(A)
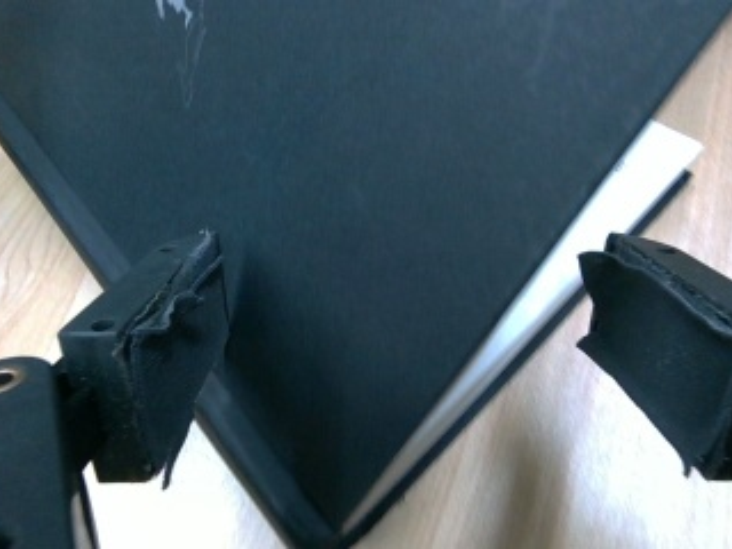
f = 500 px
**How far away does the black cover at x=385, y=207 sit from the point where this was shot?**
The black cover at x=385, y=207 sits about 9.5 centimetres away.

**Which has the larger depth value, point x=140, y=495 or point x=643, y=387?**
It would be point x=140, y=495.

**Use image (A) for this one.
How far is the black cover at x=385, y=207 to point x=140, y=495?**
I'd say 10.4 centimetres.

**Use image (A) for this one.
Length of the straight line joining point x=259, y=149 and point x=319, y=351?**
Looks like 4.7 centimetres.

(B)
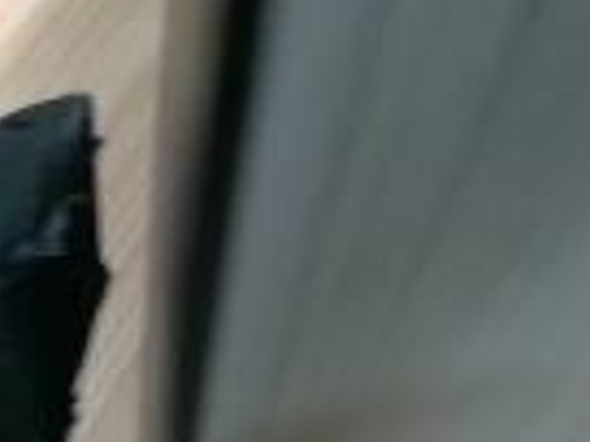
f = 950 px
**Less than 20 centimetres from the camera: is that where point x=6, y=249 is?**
Yes

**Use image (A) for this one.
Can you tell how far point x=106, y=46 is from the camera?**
Around 14.7 centimetres.

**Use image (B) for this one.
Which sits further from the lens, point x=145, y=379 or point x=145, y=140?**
Point x=145, y=140 lies farther out.

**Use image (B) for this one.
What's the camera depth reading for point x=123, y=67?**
It's about 22.8 centimetres away.

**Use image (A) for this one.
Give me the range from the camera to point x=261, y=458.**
10.7 centimetres, roughly.

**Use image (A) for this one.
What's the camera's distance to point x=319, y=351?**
I'd estimate 10.2 centimetres.

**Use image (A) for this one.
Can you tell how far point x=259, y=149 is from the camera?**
About 11.2 centimetres.

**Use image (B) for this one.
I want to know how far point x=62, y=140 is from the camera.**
Close to 9.5 centimetres.

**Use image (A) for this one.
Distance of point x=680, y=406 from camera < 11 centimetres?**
Yes

